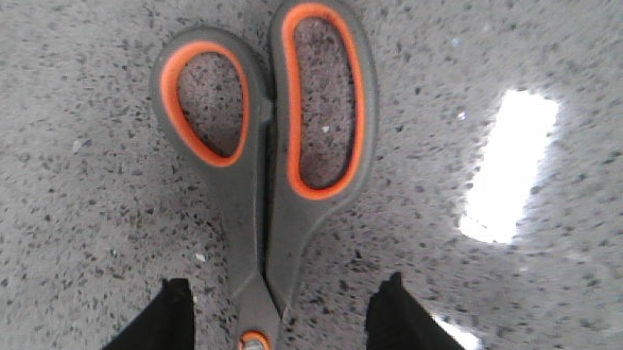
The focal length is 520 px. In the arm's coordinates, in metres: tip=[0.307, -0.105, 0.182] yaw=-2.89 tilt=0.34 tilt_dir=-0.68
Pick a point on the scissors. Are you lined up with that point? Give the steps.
Scissors: pixel (270, 222)
Spot straight below the gripper: (318, 248)
Offset right in the image ≈ -0.016 m
Offset up in the image ≈ 0.010 m
Image right, in the arm's axes = (cos(yaw), sin(yaw)) = (cos(-2.89), sin(-2.89)) = (-0.969, -0.249)
Image up, in the arm's axes = (-sin(yaw), cos(yaw)) = (0.249, -0.969)
Move = offset right * image right + offset up * image up = -0.016 * (-0.969, -0.249) + 0.010 * (0.249, -0.969) = (0.018, -0.006) m
Goal = tip + move = (0.307, -0.105) + (0.018, -0.006) = (0.325, -0.111) m
Length of the move = sqrt(0.018^2 + (-0.006)^2) = 0.019 m
Lined up (within 0.02 m)? 0.019 < 0.02, so yes
